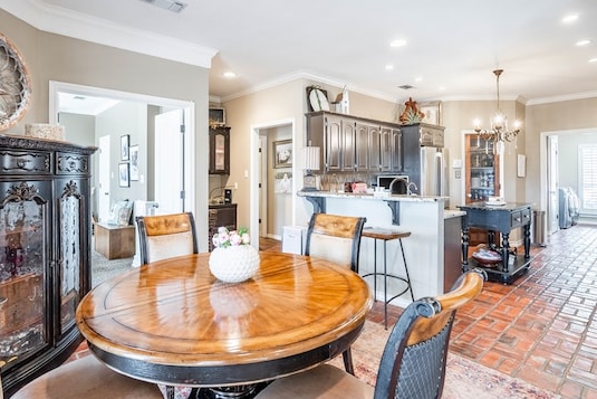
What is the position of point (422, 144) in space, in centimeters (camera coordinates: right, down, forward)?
(211, -95, 620)

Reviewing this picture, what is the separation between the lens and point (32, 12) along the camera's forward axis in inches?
109

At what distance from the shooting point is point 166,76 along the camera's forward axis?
3750 mm

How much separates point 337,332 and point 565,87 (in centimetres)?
698

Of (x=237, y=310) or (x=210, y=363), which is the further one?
(x=237, y=310)

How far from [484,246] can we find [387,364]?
5.68 metres

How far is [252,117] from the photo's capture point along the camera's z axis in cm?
576

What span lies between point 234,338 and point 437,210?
2.74 m

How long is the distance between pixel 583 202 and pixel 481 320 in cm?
883

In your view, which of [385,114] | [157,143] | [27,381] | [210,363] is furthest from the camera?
[385,114]

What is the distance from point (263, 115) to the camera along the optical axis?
18.2 ft

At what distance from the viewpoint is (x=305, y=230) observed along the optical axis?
4.45 m

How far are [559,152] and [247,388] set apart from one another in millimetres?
11373

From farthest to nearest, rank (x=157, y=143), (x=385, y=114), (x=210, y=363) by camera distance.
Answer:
(x=385, y=114)
(x=157, y=143)
(x=210, y=363)

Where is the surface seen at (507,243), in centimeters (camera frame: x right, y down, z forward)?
(246, 51, 438)

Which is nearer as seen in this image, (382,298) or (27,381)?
(27,381)

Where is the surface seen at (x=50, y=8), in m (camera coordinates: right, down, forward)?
(-2.13, -1.64, 2.84)

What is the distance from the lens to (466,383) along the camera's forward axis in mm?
2290

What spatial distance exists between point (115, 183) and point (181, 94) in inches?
125

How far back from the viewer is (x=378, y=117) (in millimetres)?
6441

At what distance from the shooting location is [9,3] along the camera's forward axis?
2.54m

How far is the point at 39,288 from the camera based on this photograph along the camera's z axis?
7.11ft

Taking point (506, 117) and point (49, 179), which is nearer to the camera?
point (49, 179)
